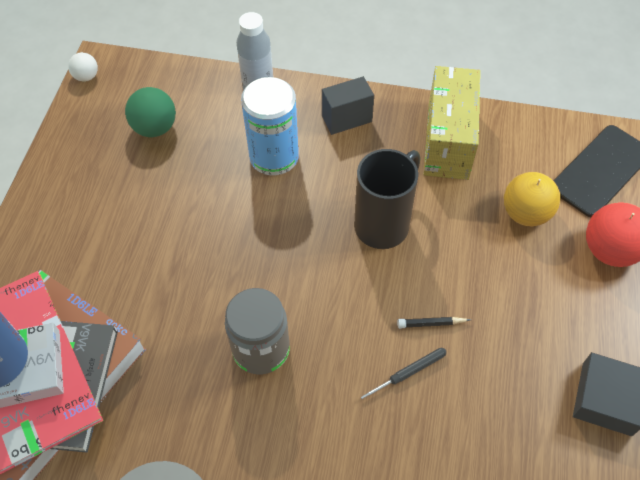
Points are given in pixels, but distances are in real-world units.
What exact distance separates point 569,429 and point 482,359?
0.118 m

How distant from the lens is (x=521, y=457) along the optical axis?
2.666 ft

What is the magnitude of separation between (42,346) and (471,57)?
170.7 centimetres

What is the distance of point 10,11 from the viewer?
2315mm

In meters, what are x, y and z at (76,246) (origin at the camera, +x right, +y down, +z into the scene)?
(-0.305, 0.008, 0.952)

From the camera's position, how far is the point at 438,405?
84.3 cm

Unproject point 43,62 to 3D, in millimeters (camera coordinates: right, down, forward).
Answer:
(-802, -515, 2204)

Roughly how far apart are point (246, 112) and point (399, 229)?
0.231m

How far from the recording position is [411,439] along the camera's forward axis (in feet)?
2.702

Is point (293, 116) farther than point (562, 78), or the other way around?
point (562, 78)

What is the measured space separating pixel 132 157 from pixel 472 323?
49.7 cm

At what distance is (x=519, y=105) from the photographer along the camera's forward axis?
1.065m

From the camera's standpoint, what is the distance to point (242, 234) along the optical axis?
959 millimetres

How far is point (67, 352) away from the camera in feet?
2.679

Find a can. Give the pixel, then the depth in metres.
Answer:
(271,125), 0.914 metres

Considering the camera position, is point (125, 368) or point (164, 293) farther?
point (164, 293)

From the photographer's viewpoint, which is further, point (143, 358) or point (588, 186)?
point (588, 186)

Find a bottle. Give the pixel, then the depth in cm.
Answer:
[253,50], 100.3 cm

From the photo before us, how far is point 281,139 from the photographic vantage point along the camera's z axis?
3.090 ft
